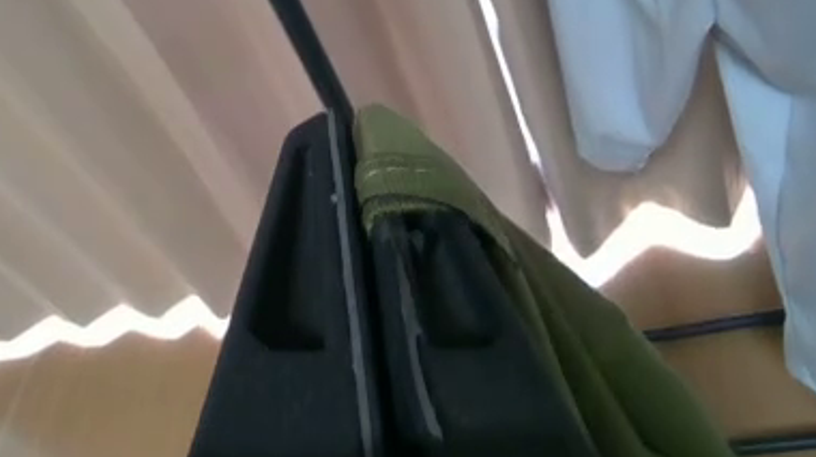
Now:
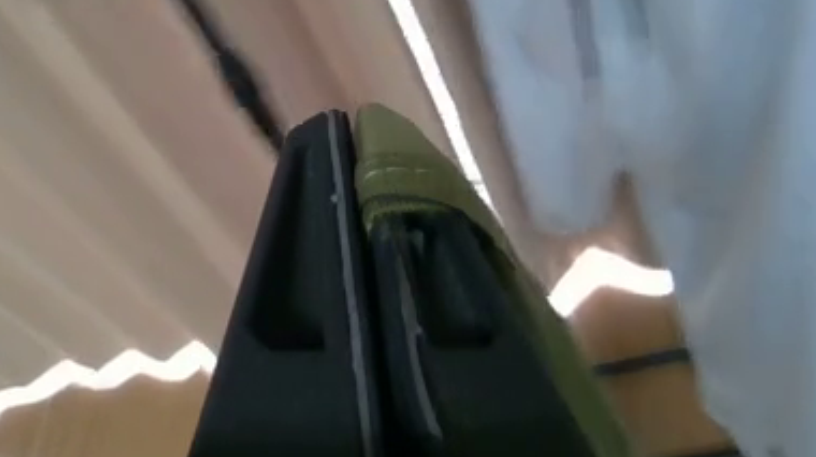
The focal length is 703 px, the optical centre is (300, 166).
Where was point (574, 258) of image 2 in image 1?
[625, 212]
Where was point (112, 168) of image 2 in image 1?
[103, 74]
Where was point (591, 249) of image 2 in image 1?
[646, 204]
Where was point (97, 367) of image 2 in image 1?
[86, 323]
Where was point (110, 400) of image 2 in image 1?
[98, 358]
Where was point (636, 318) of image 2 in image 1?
[698, 282]
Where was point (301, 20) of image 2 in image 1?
out of view
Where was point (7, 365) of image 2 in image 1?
out of view
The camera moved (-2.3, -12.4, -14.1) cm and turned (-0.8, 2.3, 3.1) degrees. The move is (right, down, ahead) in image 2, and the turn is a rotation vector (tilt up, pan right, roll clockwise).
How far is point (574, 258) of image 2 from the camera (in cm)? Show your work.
In image 1: (625, 212)
Lens distortion: small
Without the rotation = (625, 212) rotated by (0.8, -2.3, -3.1) degrees = (593, 185)
Disparity in y = 185 - 258 = -73 px
Pixels from centre = 185 - 166 = 19 px
Depth = (focal length * move down - pixels from centre * move ahead) / disparity = (703 * (-12.4) - 19 * (-14.1)) / (-73) = (-8717.2 - (-267.9)) / (-73) = -8449.3 / (-73) = 115.7 cm
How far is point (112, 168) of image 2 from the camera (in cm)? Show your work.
In image 1: (103, 74)
Lens distortion: small
Without the rotation = (103, 74) rotated by (0.8, -2.3, -3.1) degrees = (67, 75)
Disparity in y = 75 - 168 = -93 px
Pixels from centre = 75 - 166 = -91 px
Depth = (focal length * move down - pixels from centre * move ahead) / disparity = (703 * (-12.4) - (-91) * (-14.1)) / (-93) = (-8717.2 - 1283.1) / (-93) = -10000.3 / (-93) = 107.5 cm
